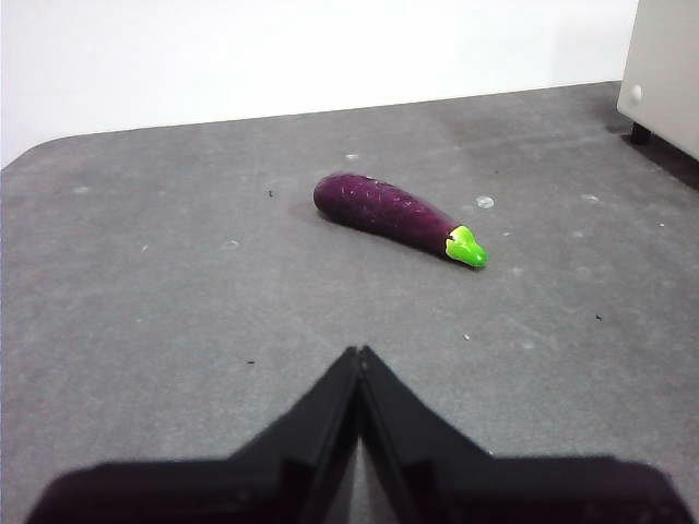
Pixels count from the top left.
Q1. What's the fingertip-to-target distance if the target is the eggplant?
A1. about 10.8 inches

